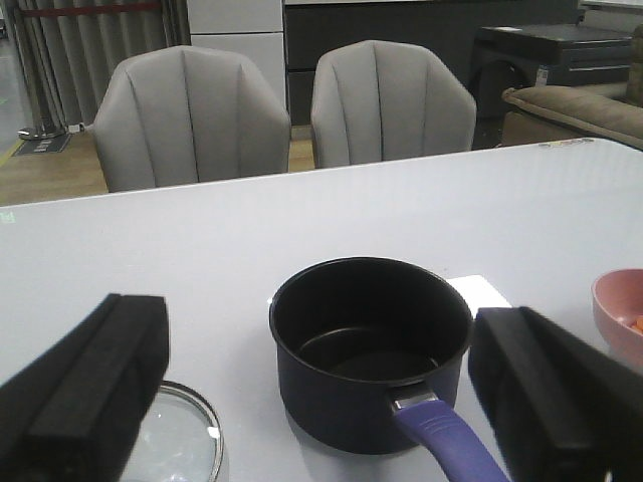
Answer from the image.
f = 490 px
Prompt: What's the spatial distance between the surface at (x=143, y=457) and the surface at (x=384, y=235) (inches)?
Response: It comes to 17.0 inches.

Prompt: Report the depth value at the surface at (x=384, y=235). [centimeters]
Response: 71.9 centimeters or so.

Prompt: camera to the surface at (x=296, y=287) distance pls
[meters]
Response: The camera is 0.471 meters from the surface at (x=296, y=287).

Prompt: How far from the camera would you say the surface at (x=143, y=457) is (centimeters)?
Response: Its depth is about 39.8 centimeters.

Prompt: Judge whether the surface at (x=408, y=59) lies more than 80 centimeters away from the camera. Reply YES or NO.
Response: YES

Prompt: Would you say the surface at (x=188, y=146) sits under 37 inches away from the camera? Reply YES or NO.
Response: NO

